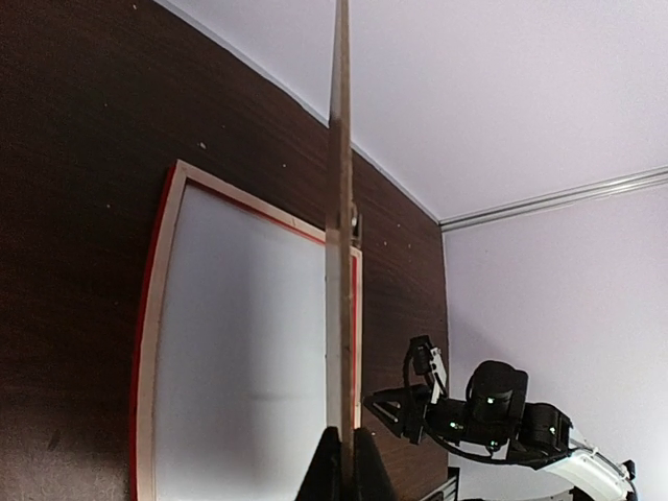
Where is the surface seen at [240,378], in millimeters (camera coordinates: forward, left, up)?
(363, 113, -130)

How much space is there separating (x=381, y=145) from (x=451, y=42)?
11.13 inches

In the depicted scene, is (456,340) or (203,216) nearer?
(203,216)

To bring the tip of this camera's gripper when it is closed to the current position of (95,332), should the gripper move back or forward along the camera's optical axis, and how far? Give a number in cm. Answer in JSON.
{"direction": "forward", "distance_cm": 15.6}

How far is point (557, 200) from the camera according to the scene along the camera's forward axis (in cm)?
83.6

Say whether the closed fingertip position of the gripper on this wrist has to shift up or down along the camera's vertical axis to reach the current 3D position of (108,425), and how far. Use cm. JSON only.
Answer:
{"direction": "down", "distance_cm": 9.0}

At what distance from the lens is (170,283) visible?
320 mm

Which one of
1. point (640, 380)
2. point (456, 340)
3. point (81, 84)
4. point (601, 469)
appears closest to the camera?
point (81, 84)

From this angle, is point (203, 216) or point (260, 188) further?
point (260, 188)

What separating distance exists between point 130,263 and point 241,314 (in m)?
0.139

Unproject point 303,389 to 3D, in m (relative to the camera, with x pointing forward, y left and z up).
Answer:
(0.438, 0.052, -0.169)

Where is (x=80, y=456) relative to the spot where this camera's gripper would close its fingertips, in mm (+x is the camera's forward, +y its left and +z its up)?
(114, 222, -112)

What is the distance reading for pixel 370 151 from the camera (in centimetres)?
72.5

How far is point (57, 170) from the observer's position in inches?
9.37

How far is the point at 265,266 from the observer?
16.84 inches

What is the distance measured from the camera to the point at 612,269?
2.345ft

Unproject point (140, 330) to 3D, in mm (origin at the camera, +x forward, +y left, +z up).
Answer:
(283, 186, -64)

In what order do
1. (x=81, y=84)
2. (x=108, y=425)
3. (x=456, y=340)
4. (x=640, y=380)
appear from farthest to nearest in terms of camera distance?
(x=456, y=340)
(x=640, y=380)
(x=81, y=84)
(x=108, y=425)

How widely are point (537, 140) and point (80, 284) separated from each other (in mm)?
807

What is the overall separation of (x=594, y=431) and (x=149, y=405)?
90.3 cm

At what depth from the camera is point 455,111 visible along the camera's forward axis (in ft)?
1.951

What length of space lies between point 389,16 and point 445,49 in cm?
10.7

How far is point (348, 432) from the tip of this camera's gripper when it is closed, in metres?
0.020

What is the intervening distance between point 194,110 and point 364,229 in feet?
1.210

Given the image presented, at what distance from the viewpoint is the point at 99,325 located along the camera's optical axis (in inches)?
9.97

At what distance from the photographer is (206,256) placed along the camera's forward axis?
360 millimetres

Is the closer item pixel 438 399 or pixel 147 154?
pixel 147 154
